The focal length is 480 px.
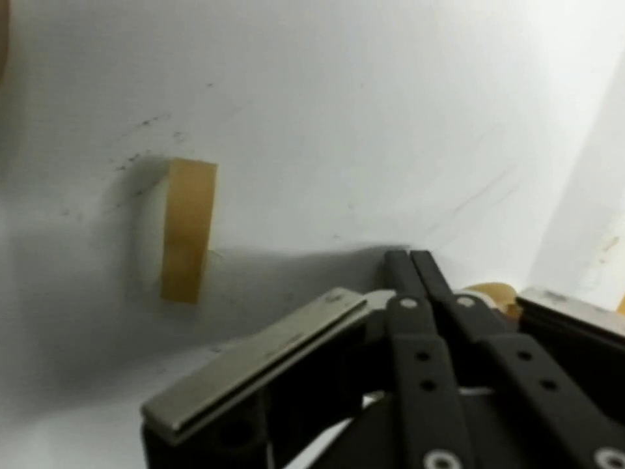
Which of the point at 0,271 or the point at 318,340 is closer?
the point at 318,340

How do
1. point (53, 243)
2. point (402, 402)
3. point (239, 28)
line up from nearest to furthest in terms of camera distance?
1. point (402, 402)
2. point (239, 28)
3. point (53, 243)

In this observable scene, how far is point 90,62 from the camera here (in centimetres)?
13.2

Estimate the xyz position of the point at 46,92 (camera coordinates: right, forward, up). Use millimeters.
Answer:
(-73, 134, 39)

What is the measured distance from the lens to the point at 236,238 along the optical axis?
16.3 centimetres

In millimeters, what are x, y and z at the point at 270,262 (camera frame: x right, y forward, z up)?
(-15, 169, -10)

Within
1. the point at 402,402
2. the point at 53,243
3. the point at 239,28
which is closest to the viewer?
the point at 402,402

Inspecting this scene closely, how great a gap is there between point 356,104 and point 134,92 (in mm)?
64

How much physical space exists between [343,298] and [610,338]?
0.207 feet

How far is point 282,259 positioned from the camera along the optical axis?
0.169 m

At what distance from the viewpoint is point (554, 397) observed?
81 mm

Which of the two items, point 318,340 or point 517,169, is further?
point 517,169

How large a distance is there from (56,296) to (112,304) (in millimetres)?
18

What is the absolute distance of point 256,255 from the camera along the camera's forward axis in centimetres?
16.7

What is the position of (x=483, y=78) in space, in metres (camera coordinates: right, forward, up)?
(0.052, 0.144, 0.047)

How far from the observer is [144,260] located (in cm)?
16.4

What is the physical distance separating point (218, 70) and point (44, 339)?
0.116 m

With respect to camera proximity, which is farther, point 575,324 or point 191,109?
point 191,109

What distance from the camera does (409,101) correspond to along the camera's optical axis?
145 mm

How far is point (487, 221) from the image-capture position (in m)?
0.169

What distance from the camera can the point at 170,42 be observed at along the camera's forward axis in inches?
5.17

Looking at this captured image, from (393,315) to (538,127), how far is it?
0.279 feet
